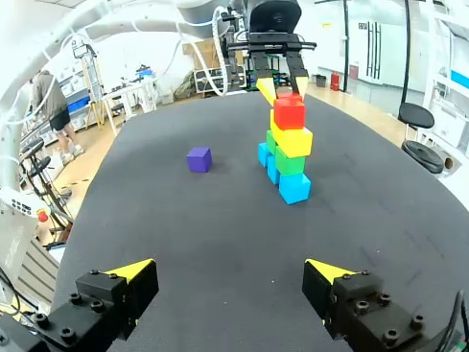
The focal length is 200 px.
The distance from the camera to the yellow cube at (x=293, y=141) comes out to 8.7 inches.
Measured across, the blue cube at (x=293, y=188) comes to 1.6 inches.
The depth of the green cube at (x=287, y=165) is 9.5 inches.
